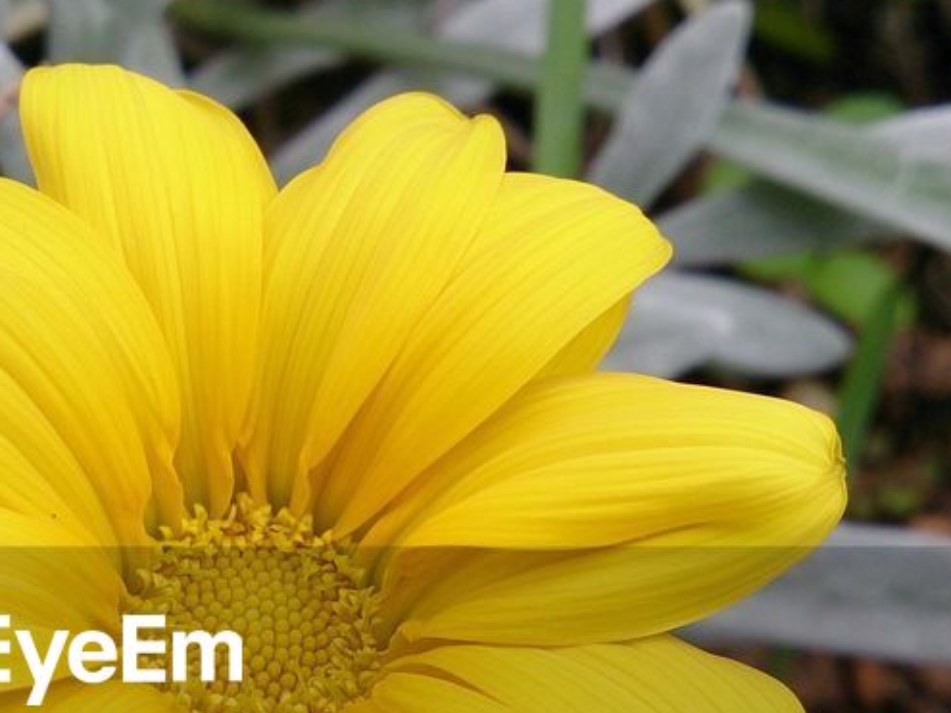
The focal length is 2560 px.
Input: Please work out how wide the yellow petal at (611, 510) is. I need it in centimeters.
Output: Around 1.6cm
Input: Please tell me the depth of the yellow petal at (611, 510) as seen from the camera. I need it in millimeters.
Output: Around 156mm
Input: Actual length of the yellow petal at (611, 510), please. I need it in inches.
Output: Around 1.1in
